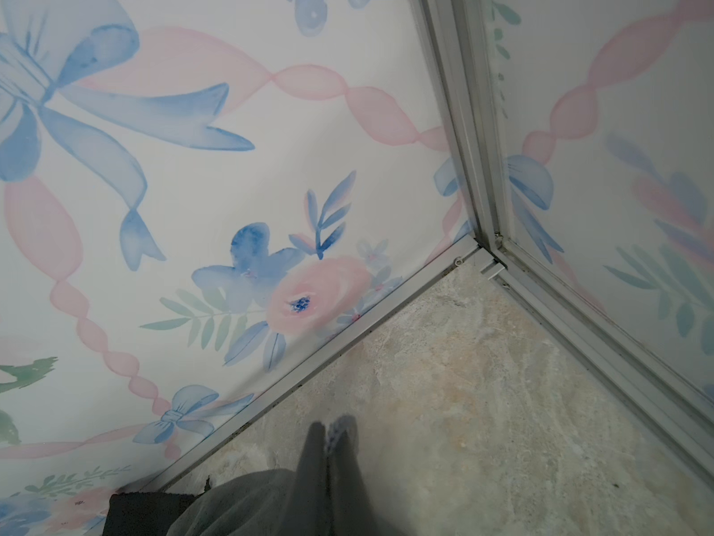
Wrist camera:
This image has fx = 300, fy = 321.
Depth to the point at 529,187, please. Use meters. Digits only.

0.283

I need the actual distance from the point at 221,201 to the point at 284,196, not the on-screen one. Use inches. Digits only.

2.0

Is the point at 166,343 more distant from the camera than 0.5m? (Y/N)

N.

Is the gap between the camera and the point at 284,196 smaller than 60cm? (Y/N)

Y.

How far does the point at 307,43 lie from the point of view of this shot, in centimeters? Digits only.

19.0

